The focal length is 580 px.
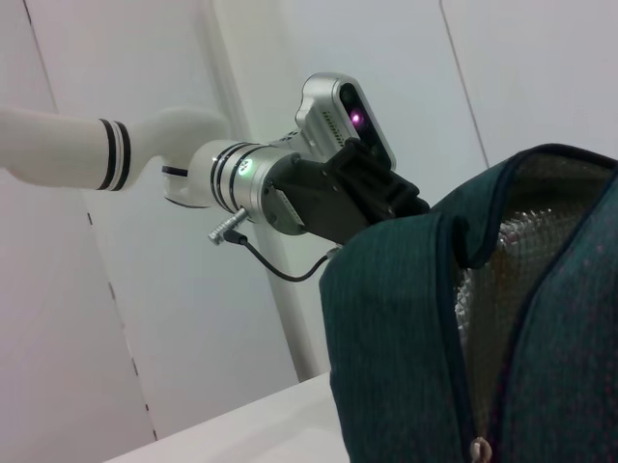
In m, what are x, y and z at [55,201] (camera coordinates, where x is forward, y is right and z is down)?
(1.300, -0.573, -0.072)

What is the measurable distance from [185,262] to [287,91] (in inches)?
19.01

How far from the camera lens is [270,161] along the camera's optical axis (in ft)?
1.301

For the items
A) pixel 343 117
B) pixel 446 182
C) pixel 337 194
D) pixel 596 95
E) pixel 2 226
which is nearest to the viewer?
pixel 337 194

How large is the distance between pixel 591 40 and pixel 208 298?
99.7 centimetres

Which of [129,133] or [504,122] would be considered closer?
[129,133]

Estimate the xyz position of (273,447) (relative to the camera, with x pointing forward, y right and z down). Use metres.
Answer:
(0.594, -0.042, 0.216)

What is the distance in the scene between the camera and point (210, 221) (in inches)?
53.66

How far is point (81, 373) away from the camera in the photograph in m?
1.274

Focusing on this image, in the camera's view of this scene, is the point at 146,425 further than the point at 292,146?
Yes

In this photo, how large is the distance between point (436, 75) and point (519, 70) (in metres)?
0.129

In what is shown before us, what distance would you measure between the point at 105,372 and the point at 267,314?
0.376 metres

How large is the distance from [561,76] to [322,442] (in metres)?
0.444

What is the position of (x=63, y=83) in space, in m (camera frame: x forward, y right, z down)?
(1.320, -0.564, -0.336)

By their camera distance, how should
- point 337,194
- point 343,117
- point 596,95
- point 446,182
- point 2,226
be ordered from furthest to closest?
point 2,226 > point 446,182 > point 596,95 > point 343,117 > point 337,194

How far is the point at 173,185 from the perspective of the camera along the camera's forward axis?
502mm

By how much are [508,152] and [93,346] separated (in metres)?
0.993

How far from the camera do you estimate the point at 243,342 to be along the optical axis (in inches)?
53.61

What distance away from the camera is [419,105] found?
2.623 feet

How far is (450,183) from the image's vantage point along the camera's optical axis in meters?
0.788

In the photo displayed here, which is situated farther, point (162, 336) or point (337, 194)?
point (162, 336)

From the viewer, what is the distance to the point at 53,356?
49.64 inches

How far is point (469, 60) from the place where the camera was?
706 millimetres
